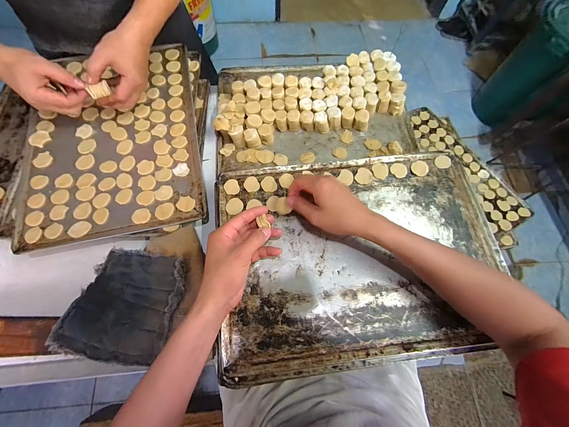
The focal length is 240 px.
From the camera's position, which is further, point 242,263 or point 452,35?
point 452,35

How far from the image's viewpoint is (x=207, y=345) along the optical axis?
0.308 meters

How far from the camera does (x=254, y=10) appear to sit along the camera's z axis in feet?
6.156

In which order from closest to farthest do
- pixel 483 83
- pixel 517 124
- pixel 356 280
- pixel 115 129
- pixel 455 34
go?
pixel 356 280
pixel 115 129
pixel 517 124
pixel 483 83
pixel 455 34

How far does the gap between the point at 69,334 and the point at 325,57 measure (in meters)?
2.089

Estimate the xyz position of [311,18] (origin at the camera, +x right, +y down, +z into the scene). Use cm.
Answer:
(22.4, -163.7, 200.5)

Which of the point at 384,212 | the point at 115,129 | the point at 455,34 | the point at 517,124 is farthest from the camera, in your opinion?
the point at 455,34

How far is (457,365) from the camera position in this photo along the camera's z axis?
1081 mm

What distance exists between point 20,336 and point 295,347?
1.451 feet

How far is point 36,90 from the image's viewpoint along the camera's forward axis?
401mm

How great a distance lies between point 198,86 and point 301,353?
1.906ft

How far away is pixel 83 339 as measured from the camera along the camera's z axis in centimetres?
37.8

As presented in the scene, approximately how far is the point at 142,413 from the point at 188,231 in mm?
243

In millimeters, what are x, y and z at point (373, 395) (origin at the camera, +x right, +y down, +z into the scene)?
(166, 339, 446)

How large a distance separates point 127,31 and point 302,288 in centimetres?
53.5

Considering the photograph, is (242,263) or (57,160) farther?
(57,160)

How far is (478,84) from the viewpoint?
170.7 centimetres

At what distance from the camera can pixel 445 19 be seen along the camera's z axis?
6.325 ft

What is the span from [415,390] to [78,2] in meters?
0.992

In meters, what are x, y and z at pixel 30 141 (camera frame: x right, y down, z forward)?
(-0.510, -0.144, 0.480)

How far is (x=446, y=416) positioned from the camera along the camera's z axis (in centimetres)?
102.8

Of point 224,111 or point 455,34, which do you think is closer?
point 224,111

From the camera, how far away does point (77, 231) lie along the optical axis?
429 mm
